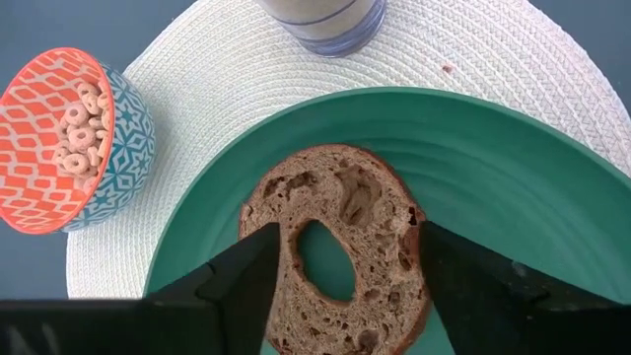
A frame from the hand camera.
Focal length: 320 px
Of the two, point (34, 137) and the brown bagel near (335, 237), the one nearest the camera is the brown bagel near (335, 237).
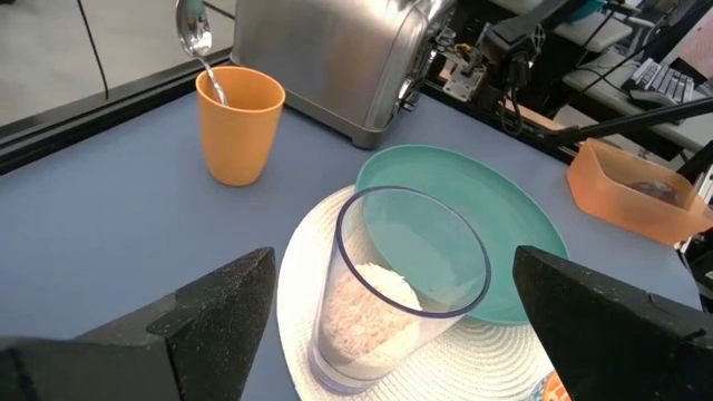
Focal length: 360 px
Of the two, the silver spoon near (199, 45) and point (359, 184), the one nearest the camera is the silver spoon near (199, 45).
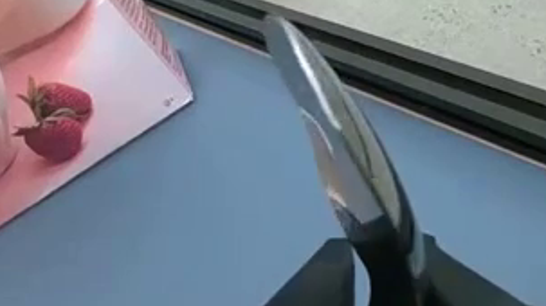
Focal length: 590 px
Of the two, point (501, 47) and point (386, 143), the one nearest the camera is point (386, 143).
